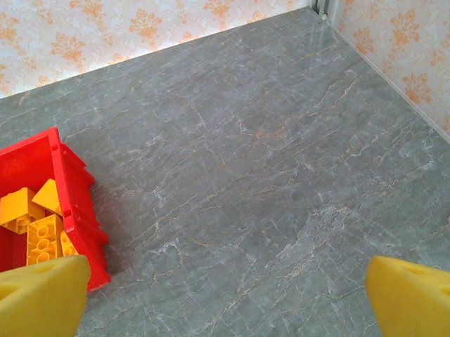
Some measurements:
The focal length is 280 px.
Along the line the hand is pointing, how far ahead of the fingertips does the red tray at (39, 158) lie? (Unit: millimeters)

225

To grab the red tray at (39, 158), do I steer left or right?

left

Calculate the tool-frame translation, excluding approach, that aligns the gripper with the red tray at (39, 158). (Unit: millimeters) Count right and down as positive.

[-223, 60]

